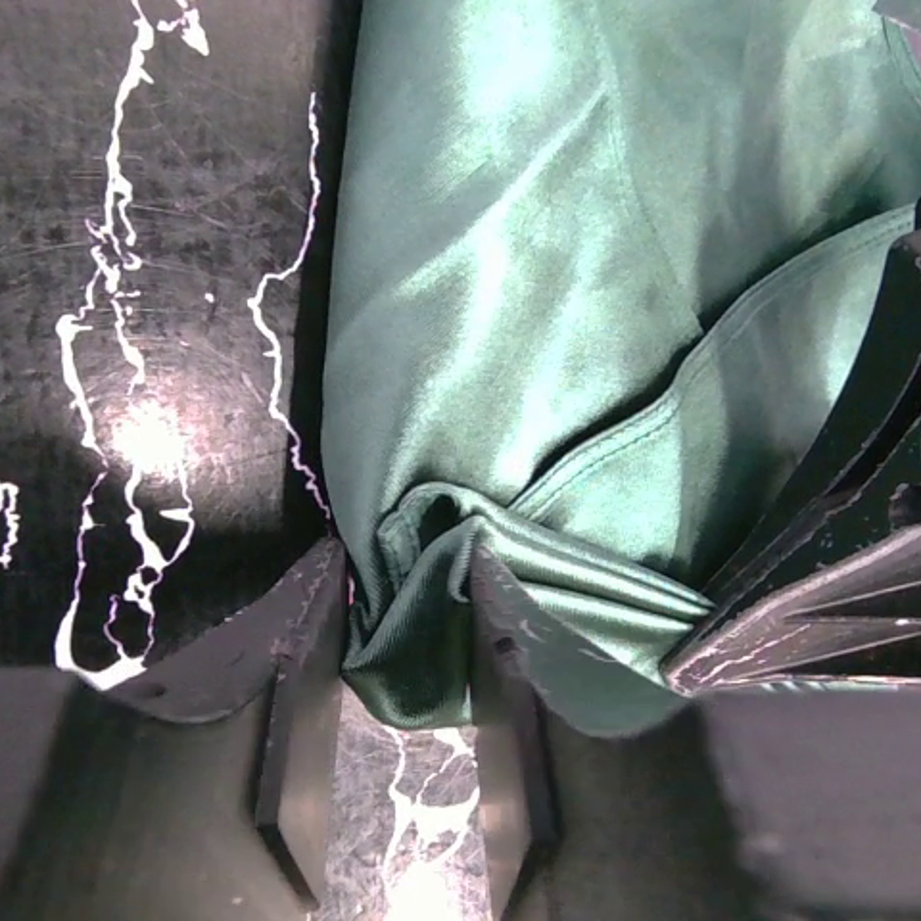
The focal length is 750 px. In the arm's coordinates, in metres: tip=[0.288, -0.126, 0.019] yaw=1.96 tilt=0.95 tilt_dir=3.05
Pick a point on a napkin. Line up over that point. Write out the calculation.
Napkin: at (572, 288)
Going straight down, the gripper lands at: (409, 564)
Error right in the image ≈ 0.046 m
Error up in the image ≈ 0.060 m
Image right, in the arm's axes = (cos(yaw), sin(yaw)) = (cos(1.96), sin(1.96)) = (-0.379, 0.925)
Image up, in the arm's axes = (-sin(yaw), cos(yaw)) = (-0.925, -0.379)
Move = error right × image right + error up × image up = 0.046 × (-0.379, 0.925) + 0.060 × (-0.925, -0.379) = (-0.073, 0.020) m
New position = tip + move = (0.288, -0.126) + (-0.073, 0.020) = (0.215, -0.106) m
Length of the move = √((-0.073)² + 0.020²) = 0.076 m
Lined up already (within 0.02 m)? 0.076 ≥ 0.02, so no
